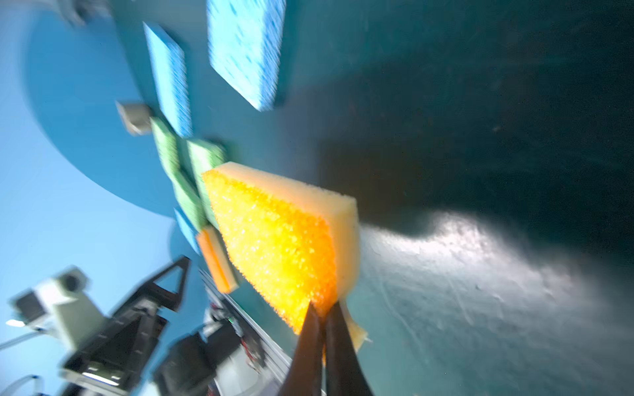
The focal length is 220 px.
the surface at (146, 29) distance from viewpoint:
0.37 metres
estimated depth of the surface at (550, 81):
0.07 metres
distance camera to the surface at (118, 67):
0.59 metres
the surface at (198, 18) distance to camera:
0.22 metres
